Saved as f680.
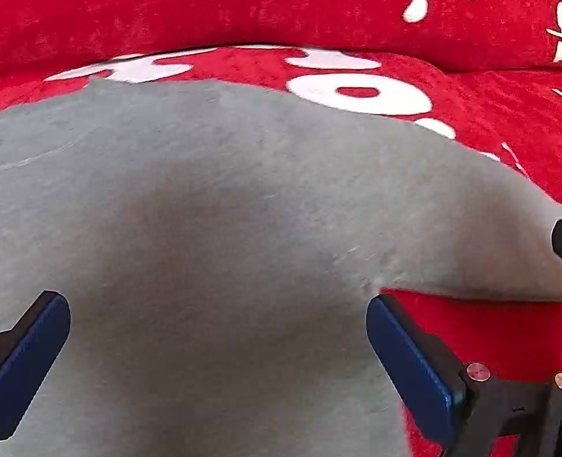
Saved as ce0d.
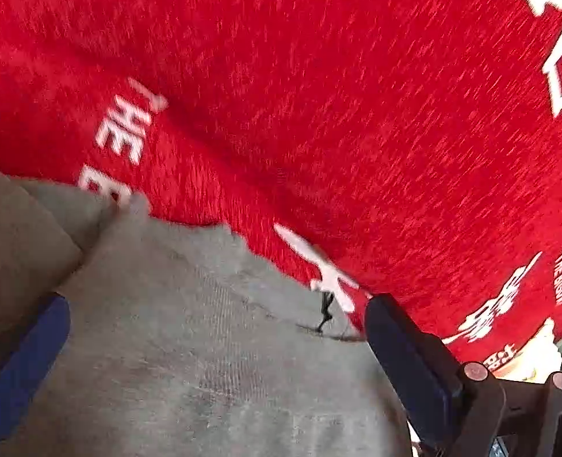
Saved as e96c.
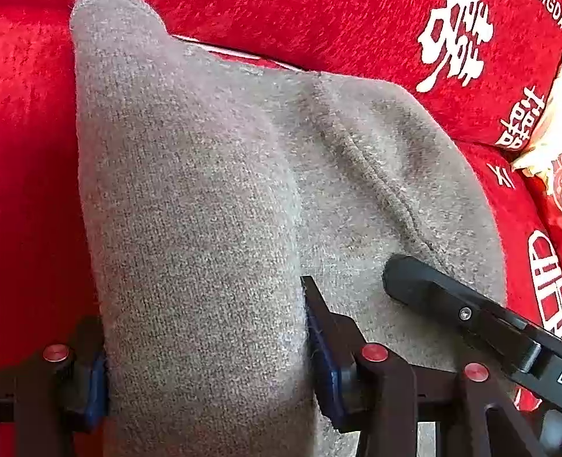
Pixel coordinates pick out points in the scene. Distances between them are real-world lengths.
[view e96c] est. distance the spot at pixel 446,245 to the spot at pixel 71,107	23 cm
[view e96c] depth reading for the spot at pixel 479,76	44 cm
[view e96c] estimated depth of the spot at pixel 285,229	11 cm
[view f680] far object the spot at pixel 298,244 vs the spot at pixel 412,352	the spot at pixel 298,244
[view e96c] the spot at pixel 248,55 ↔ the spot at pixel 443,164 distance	24 cm
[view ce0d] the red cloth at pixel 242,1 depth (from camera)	16 cm
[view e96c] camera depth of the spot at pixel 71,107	19 cm
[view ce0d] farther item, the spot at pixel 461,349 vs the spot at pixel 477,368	the spot at pixel 461,349
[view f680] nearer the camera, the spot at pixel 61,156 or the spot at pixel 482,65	the spot at pixel 61,156
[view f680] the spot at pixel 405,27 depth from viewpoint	31 cm
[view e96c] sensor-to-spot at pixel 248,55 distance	32 cm
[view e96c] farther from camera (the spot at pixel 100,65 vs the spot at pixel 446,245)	the spot at pixel 446,245
